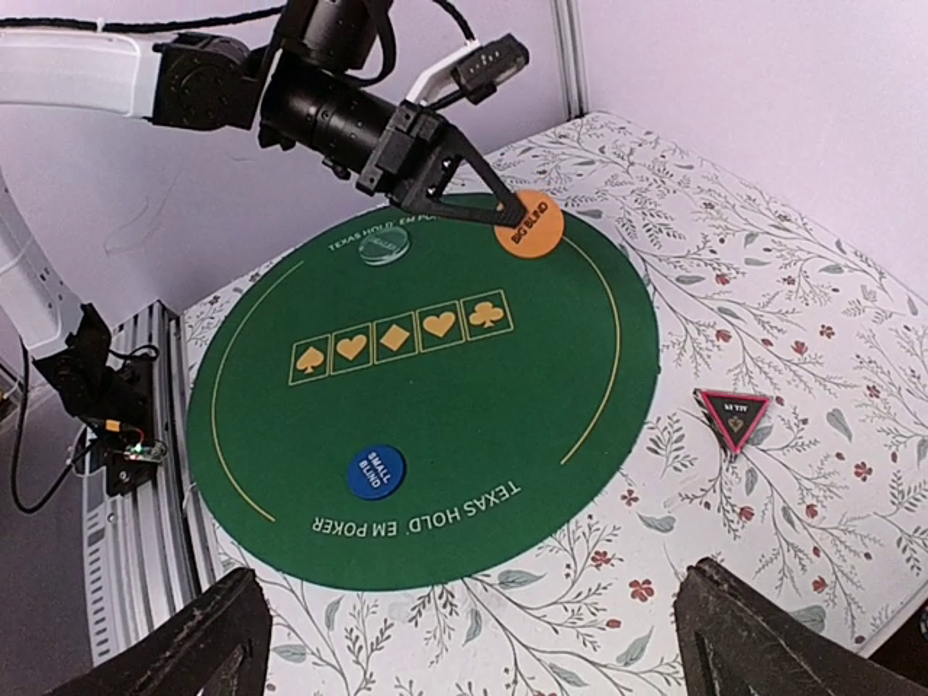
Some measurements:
Q: Toward the blue disc at <379, 467>: must the orange disc at <540, 232> shift left or right in the frame?
A. left B. right
A: A
Q: Which sideways direction should the gripper take to stay clear of the dark red-edged triangular marker at <735, 413>?
A. right B. left
A: B
Q: Would going 12 centimetres forward leave the gripper's fingertips short of the blue disc at <379, 467>?
A. No B. Yes
A: B
Q: Moving the blue disc at <379, 467> toward the orange disc at <540, 232>: up or down, as seen in the picture?
A. down B. up
A: B
Q: If the robot picked up the dark red-edged triangular marker at <735, 413> and carried it over to the orange disc at <540, 232>, would it move up or down in the image?
A. down B. up
A: B
